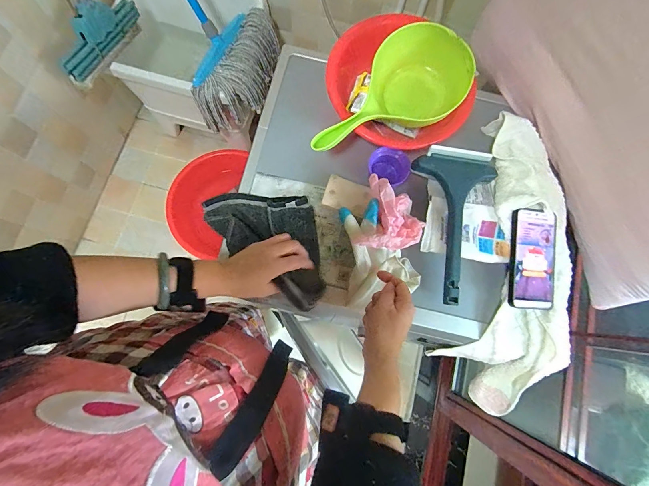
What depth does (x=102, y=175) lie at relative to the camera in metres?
1.359

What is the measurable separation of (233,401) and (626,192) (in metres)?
0.650

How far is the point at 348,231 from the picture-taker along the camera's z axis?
1.699 ft

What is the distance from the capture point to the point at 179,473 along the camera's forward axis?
0.213 metres

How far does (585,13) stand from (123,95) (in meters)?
1.572

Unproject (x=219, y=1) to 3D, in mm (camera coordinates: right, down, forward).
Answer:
(-350, -808, 1072)

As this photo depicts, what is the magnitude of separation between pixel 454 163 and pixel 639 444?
2.949ft

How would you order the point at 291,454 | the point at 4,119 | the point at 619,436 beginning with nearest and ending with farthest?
the point at 291,454 → the point at 619,436 → the point at 4,119

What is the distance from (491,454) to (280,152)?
1498 mm

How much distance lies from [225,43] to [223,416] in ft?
3.556

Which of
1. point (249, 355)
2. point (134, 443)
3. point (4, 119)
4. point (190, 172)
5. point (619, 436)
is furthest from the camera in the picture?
point (190, 172)

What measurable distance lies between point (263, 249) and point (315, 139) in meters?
0.181

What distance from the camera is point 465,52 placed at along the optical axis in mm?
501

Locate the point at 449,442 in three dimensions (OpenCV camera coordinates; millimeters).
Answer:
(484, 777, 1245)

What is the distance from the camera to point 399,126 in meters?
0.588

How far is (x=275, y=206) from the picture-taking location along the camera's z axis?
1.799 feet

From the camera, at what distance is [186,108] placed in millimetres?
1281

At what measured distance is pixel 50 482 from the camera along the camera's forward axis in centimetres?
16.2

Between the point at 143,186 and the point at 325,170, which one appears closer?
the point at 325,170

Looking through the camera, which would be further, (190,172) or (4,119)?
(190,172)

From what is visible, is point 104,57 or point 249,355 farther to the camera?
point 104,57

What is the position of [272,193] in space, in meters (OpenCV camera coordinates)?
(-0.093, -0.088, 0.568)

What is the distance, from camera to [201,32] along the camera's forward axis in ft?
4.055
